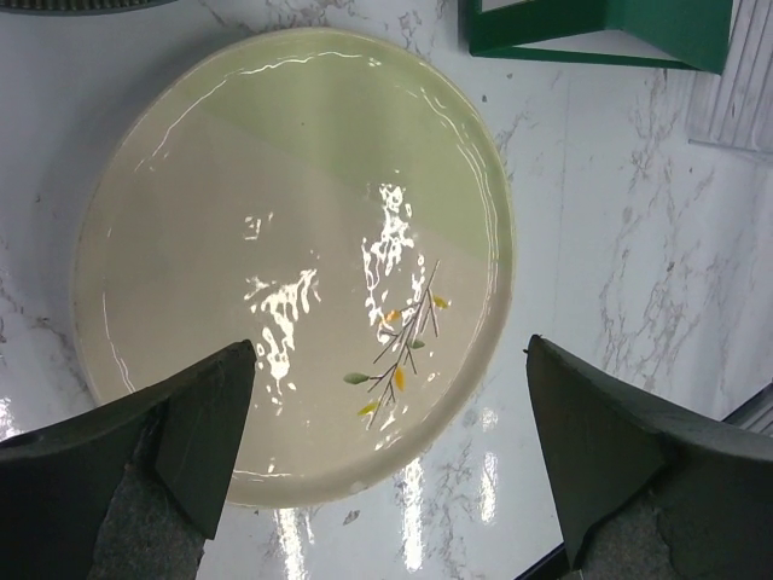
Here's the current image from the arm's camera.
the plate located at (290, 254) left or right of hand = Left
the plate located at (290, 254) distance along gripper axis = 2.5 in
